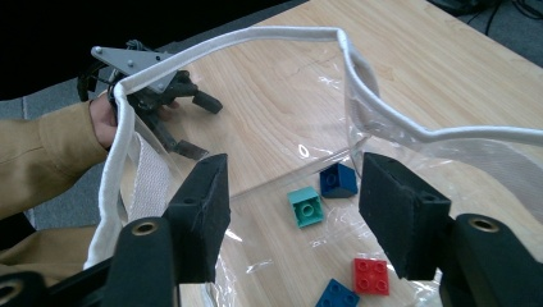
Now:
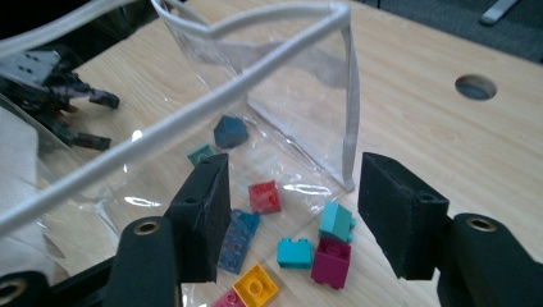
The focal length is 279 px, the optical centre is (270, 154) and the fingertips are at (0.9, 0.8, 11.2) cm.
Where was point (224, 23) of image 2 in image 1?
[448, 131]
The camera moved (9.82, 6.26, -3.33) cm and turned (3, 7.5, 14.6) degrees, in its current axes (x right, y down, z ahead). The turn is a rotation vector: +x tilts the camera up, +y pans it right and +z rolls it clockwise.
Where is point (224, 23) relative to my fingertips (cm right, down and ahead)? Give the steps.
Same point in image 1: (448, 131)
Lens distortion: small
Corrected for the turn = (448, 131) rotated by (-3, -7.5, -14.6) degrees = (391, 110)
Disparity in x = 391 - 224 = 167 px
Pixels from centre = 391 - 270 = 121 px
Depth = (focal length · move right - pixels from centre · move ahead) / disparity = (279 · 9.82 - 121 · (-3.33)) / 167 = (2739.78 - (-402.93)) / 167 = 3142.71 / 167 = 18.8 cm
Right of the camera = (x - centre x) · depth / focal length = (224 - 270) · 18.8 / 279 = -3.1 cm
Down from the camera = (y - centre y) · depth / focal length = (23 - 154) · 18.8 / 279 = -8.8 cm
From the fingertips = (right, down, depth) - fingertips = (-3.1, -8.8, 18.8) - (0.9, 0.8, 11.2) = (-4.0, -9.6, 7.6) cm
Between the fingers? no
